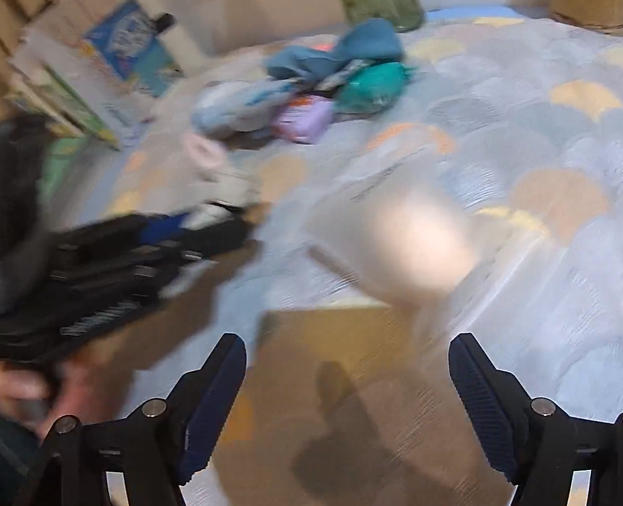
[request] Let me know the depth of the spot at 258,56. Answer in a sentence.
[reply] Measured from the camera, the spot at 258,56 is 41.5 centimeters away.
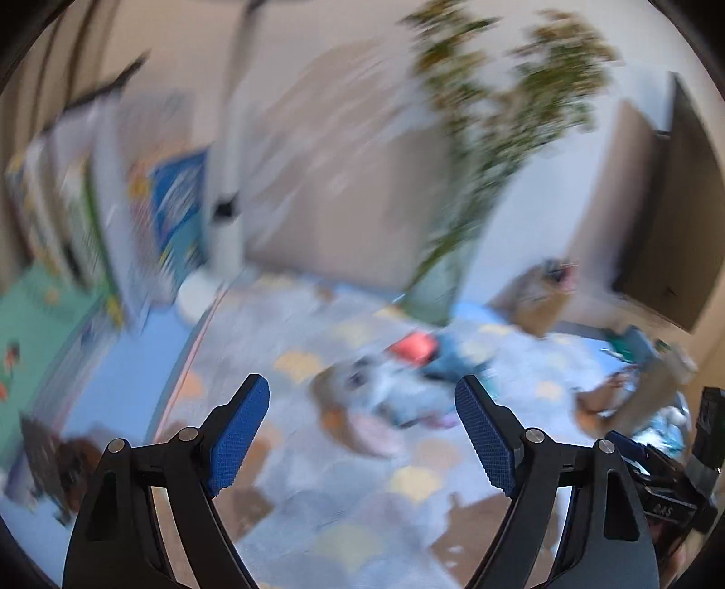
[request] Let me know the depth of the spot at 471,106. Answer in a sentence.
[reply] Measured from the camera, the spot at 471,106 is 26.2 centimeters away.
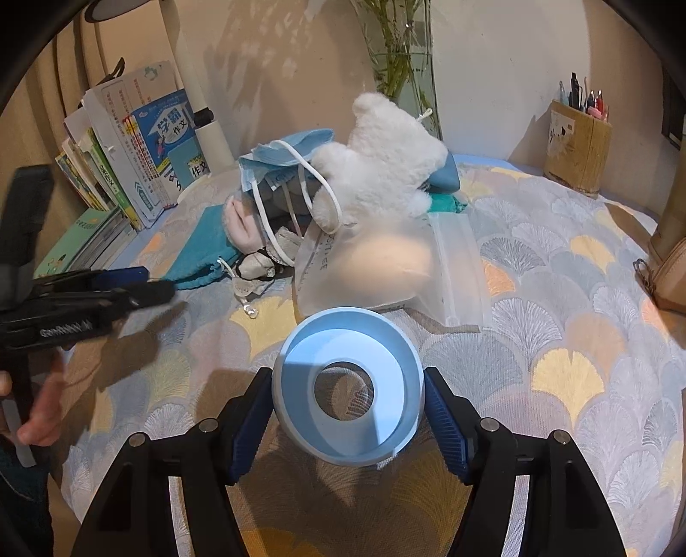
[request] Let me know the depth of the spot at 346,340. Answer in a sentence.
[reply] Measured from the camera, the spot at 346,340 is 12.4 centimeters away.
